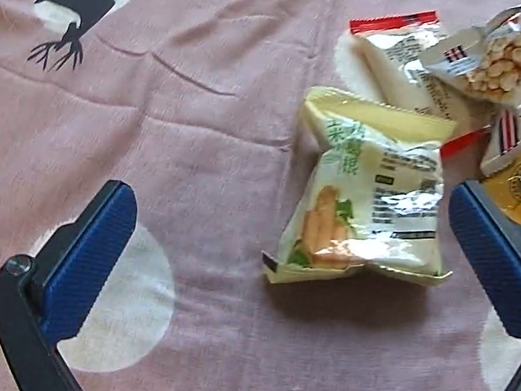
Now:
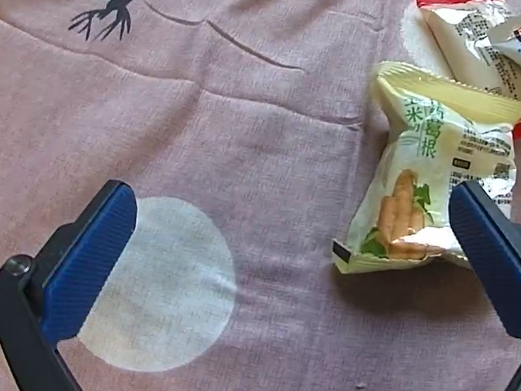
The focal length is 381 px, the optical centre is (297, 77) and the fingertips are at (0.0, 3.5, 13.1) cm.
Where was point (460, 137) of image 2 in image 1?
[381, 155]
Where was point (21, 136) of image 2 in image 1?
out of view
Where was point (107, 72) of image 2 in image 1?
[61, 99]
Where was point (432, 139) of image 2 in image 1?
[353, 157]
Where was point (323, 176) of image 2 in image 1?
[255, 194]
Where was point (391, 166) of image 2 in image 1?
[314, 183]
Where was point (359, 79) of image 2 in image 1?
[290, 103]
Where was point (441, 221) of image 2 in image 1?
[364, 234]
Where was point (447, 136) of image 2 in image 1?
[369, 154]
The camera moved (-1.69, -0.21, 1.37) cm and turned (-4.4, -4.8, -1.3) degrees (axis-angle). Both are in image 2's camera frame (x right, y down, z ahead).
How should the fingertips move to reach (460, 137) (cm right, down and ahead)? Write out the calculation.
Same point in image 1: (381, 155)
Lens distortion: too large to triangulate
Estimated depth ≈ 14.0 cm
Right of the camera ≈ 6.5 cm
Down from the camera ≈ 2.4 cm
Offset = (right, down, depth) - fingertips = (6.5, 2.4, 14.0) - (0.0, 3.5, 13.1) = (6.5, -1.1, 0.9) cm
Between the fingers? no
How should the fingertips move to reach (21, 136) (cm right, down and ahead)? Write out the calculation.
Same point in image 1: out of view, so can't triangulate
Estimated depth ≈ 13.7 cm
Right of the camera ≈ -12.4 cm
Down from the camera ≈ 2.6 cm
Offset = (right, down, depth) - fingertips = (-12.4, 2.6, 13.7) - (0.0, 3.5, 13.1) = (-12.4, -0.9, 0.6) cm
Between the fingers? no
